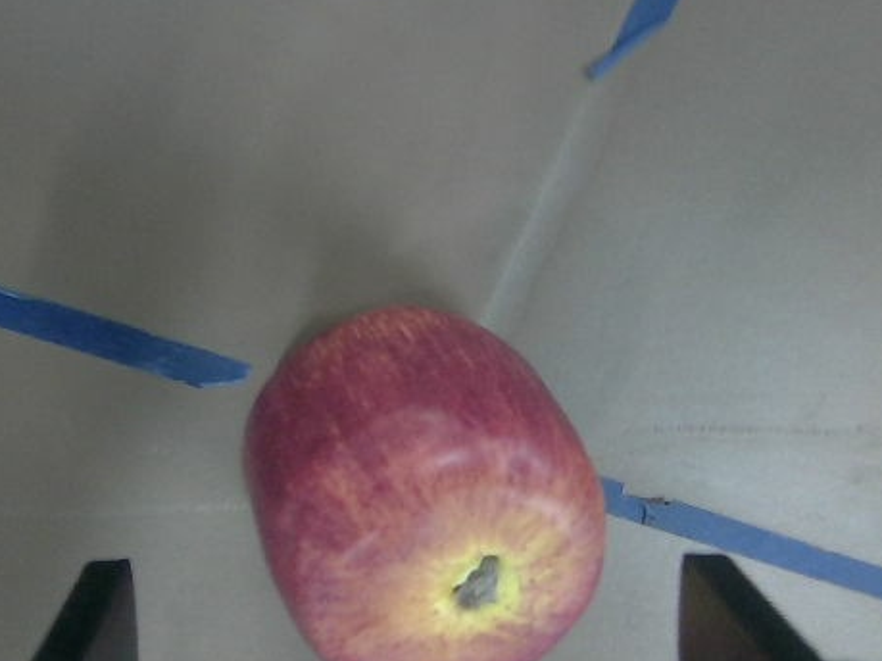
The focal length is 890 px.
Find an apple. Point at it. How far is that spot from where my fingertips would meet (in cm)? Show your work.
Where the fingertips would meet: pixel (400, 574), depth ≈ 16.0 cm
Apple: pixel (427, 492), depth ≈ 16.9 cm
Forward = object depth - fingertip depth = 16.9 - 16.0 = 0.9 cm
Right of the fingertips ≈ 0.6 cm
Down from the fingertips ≈ -1.2 cm
Total distance = sqrt(forward^2 + right^2 + down^2) = sqrt(0.9^2 + 0.6^2 + (-1.2)^2) = 1.6 cm
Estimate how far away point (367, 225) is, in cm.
21.4
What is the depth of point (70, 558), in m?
0.229
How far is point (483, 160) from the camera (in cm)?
21.3
